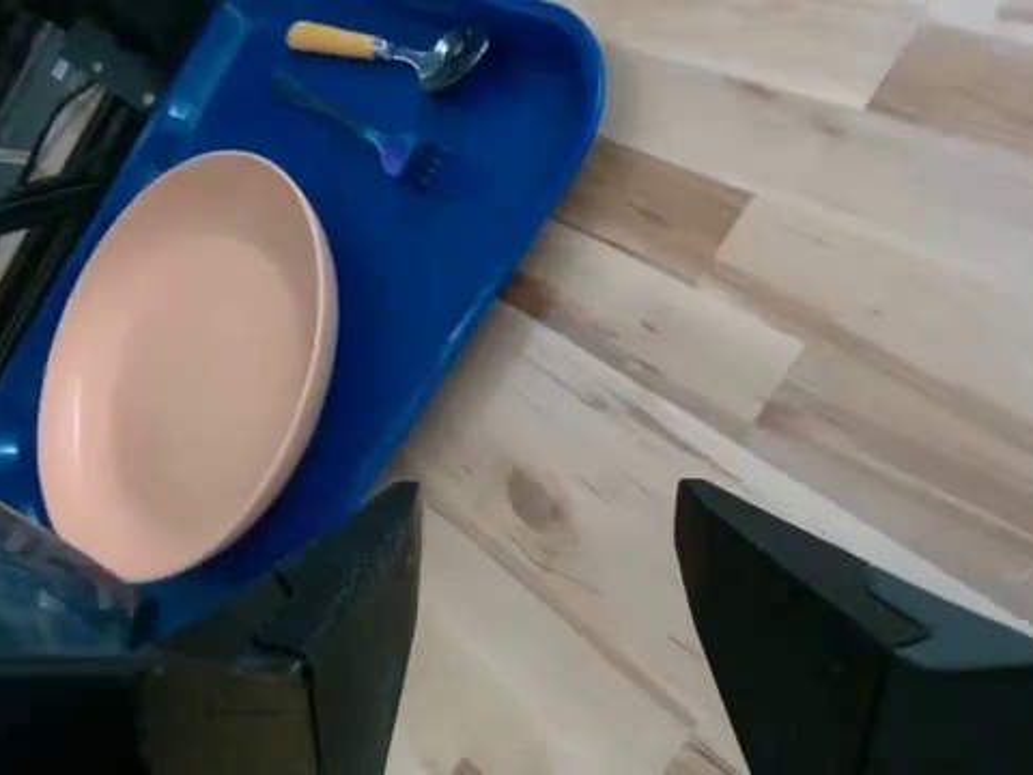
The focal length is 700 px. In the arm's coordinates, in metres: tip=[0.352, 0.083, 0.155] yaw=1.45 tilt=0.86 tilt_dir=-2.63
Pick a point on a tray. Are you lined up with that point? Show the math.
Tray: at (431, 246)
Spot straight below the gripper: (795, 562)
Offset right in the image ≈ -0.155 m
Offset up in the image ≈ 0.162 m
Image right, in the arm's axes = (cos(yaw), sin(yaw)) = (cos(1.45), sin(1.45)) = (0.121, 0.993)
Image up, in the arm's axes = (-sin(yaw), cos(yaw)) = (-0.993, 0.121)
Move = offset right * image right + offset up * image up = -0.155 * (0.121, 0.993) + 0.162 * (-0.993, 0.121) = (-0.180, -0.134) m
Target = tip + move = (0.352, 0.083) + (-0.180, -0.134) = (0.172, -0.051) m
Distance to move = sqrt((-0.180)^2 + (-0.134)^2) = 0.224 m
Lined up (within 0.02 m)? 0.224 >= 0.02, so no
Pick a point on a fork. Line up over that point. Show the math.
Fork: at (414, 158)
Spot straight below the gripper: (795, 562)
Offset right in the image ≈ -0.163 m
Offset up in the image ≈ 0.214 m
Image right, in the arm's axes = (cos(yaw), sin(yaw)) = (cos(1.45), sin(1.45)) = (0.121, 0.993)
Image up, in the arm's axes = (-sin(yaw), cos(yaw)) = (-0.993, 0.121)
Move = offset right * image right + offset up * image up = -0.163 * (0.121, 0.993) + 0.214 * (-0.993, 0.121) = (-0.232, -0.136) m
Target = tip + move = (0.352, 0.083) + (-0.232, -0.136) = (0.120, -0.053) m
Distance to move = sqrt((-0.232)^2 + (-0.136)^2) = 0.269 m
Already lined up (within 0.02 m)? 0.269 >= 0.02, so no
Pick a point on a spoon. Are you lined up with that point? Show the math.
Spoon: at (442, 65)
Spot straight below the gripper: (795, 562)
Offset right in the image ≈ -0.145 m
Offset up in the image ≈ 0.265 m
Image right, in the arm's axes = (cos(yaw), sin(yaw)) = (cos(1.45), sin(1.45)) = (0.121, 0.993)
Image up, in the arm's axes = (-sin(yaw), cos(yaw)) = (-0.993, 0.121)
Move = offset right * image right + offset up * image up = -0.145 * (0.121, 0.993) + 0.265 * (-0.993, 0.121) = (-0.281, -0.112) m
Target = tip + move = (0.352, 0.083) + (-0.281, -0.112) = (0.071, -0.029) m
Distance to move = sqrt((-0.281)^2 + (-0.112)^2) = 0.302 m
Lined up (within 0.02 m)? 0.302 >= 0.02, so no
